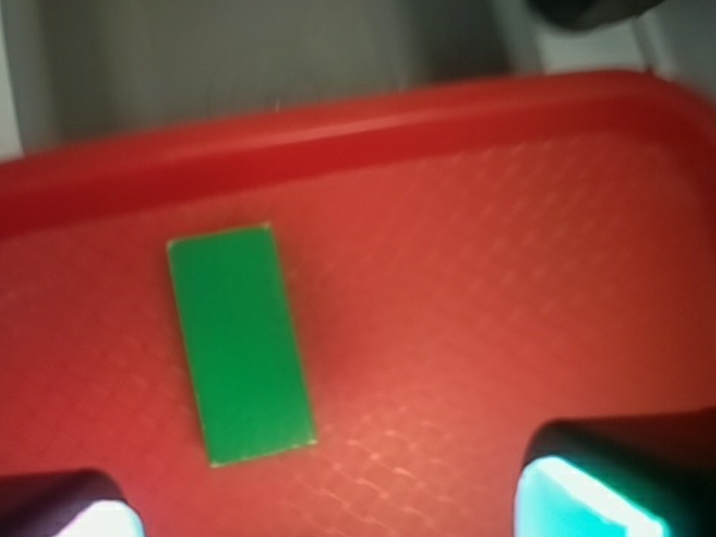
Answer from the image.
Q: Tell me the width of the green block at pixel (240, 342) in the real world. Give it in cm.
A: It measures about 2.9cm.
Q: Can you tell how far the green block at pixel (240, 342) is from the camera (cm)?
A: Roughly 13.3cm.
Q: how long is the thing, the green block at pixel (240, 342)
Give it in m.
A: Roughly 0.061m at its longest.
